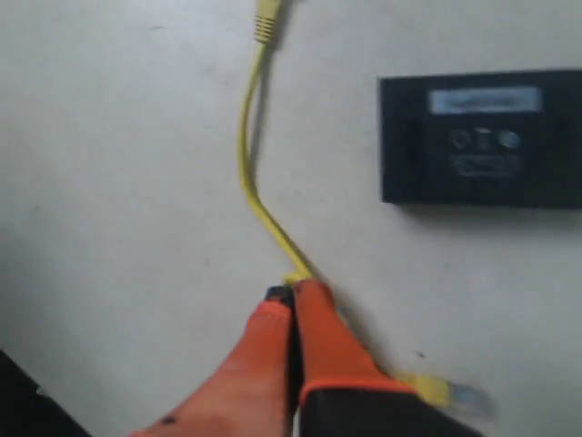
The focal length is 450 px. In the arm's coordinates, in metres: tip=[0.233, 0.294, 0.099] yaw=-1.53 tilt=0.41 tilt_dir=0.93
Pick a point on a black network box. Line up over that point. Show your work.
Black network box: pixel (482, 137)
Going straight down, the gripper lands at: (358, 247)
Gap right in the image ≈ 0.051 m
Gap up in the image ≈ 0.054 m
Image right, in the arm's axes = (cos(yaw), sin(yaw)) = (cos(-1.53), sin(-1.53)) = (0.041, -0.999)
Image up, in the arm's axes = (-sin(yaw), cos(yaw)) = (0.999, 0.041)
Move = gap right * image right + gap up * image up = 0.051 * (0.041, -0.999) + 0.054 * (0.999, 0.041) = (0.056, -0.049) m
Goal = tip + move = (0.233, 0.294) + (0.056, -0.049) = (0.289, 0.245) m
Distance to move = sqrt(0.056^2 + (-0.049)^2) = 0.074 m
Lined up already (within 0.02 m)? 0.074 >= 0.02, so no
